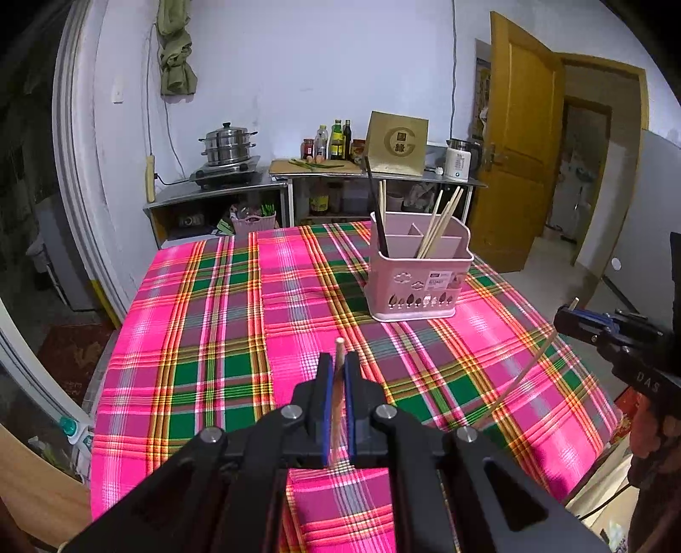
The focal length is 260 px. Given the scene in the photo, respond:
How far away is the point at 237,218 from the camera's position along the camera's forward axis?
1190mm

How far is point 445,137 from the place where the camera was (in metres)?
1.483

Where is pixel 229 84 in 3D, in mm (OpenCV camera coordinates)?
(-632, -1219, 1078)

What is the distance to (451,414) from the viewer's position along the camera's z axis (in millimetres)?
268

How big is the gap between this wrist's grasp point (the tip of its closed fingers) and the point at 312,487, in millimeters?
174

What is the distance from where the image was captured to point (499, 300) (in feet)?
1.436

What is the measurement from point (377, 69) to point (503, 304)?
1.571 metres

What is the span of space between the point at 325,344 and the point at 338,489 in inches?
7.72

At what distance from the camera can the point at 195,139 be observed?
4.038 feet

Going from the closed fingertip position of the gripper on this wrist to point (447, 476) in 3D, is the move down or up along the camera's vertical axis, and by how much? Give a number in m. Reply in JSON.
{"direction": "down", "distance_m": 0.019}

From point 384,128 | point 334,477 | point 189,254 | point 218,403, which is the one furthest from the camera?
point 384,128

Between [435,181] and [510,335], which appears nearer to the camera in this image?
[510,335]

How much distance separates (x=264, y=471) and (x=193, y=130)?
1759 mm

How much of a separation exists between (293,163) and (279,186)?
219 mm

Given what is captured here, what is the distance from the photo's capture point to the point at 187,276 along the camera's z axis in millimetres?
471

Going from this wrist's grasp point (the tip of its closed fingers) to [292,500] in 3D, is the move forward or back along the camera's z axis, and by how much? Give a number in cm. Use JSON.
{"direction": "forward", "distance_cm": 5.9}

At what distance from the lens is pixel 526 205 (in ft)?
4.920

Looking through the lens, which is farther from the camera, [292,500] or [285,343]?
[285,343]

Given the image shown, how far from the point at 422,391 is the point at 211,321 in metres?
0.324

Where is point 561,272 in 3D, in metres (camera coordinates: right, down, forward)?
(2.371, -0.212, 2.000)

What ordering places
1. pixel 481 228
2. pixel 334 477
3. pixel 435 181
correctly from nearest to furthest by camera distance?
pixel 334 477
pixel 435 181
pixel 481 228

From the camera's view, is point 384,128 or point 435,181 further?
point 435,181

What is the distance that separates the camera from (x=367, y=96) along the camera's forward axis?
1272mm

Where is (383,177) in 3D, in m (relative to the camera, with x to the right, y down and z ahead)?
(0.222, -0.549, 1.154)

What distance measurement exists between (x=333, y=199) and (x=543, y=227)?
306.7 cm

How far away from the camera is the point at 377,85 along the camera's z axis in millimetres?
1227

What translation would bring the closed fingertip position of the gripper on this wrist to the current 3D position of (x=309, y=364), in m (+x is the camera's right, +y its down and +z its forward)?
(-0.035, 0.058, 0.194)
